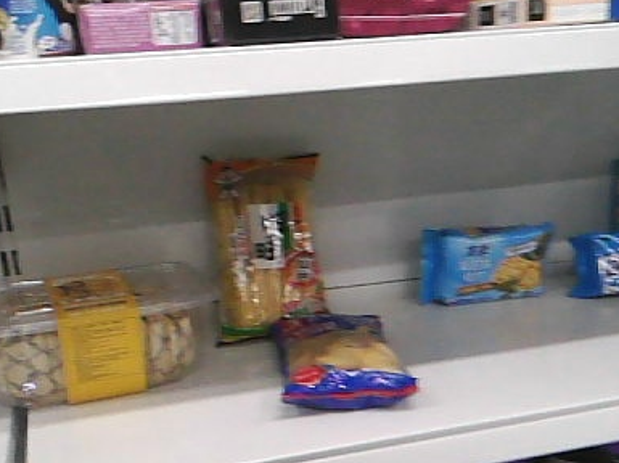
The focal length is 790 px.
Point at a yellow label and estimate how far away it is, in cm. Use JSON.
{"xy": [100, 330], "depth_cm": 69.9}
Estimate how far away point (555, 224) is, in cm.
101.9
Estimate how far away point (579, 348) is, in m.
0.79
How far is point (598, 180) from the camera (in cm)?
101.5
